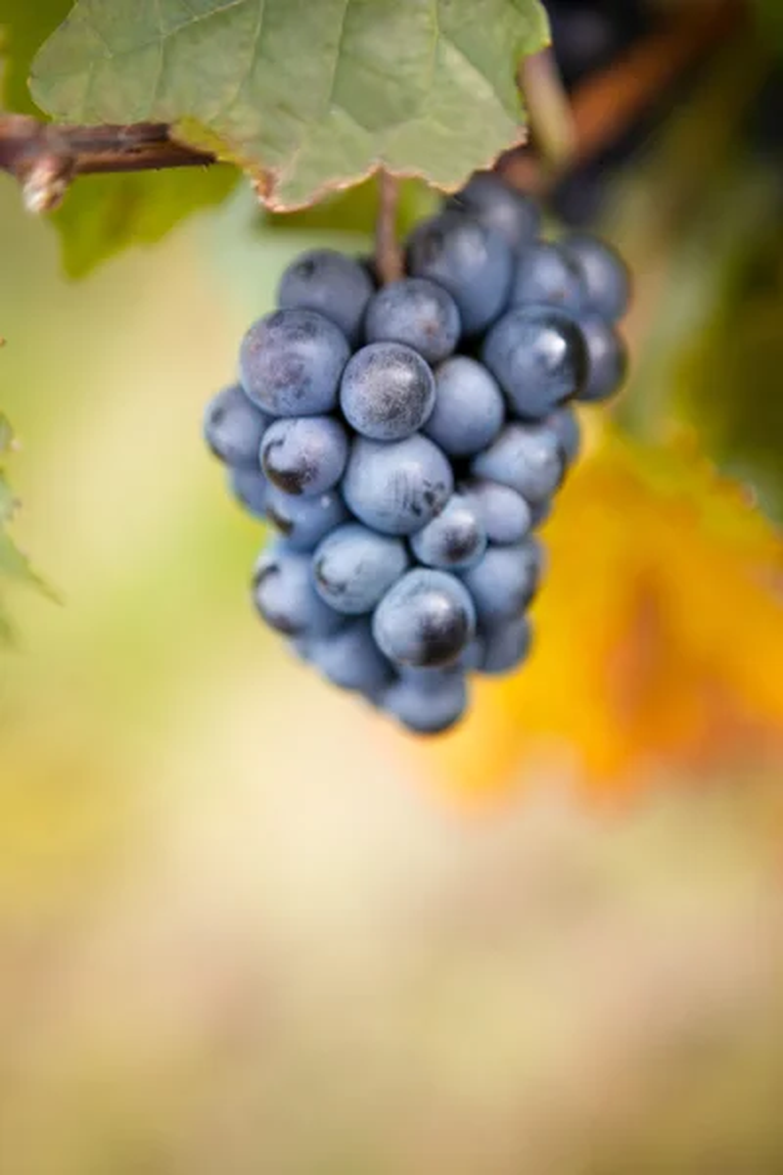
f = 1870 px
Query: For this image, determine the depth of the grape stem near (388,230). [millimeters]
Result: 252 millimeters
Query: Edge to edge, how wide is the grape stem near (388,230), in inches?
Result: 0.1 inches
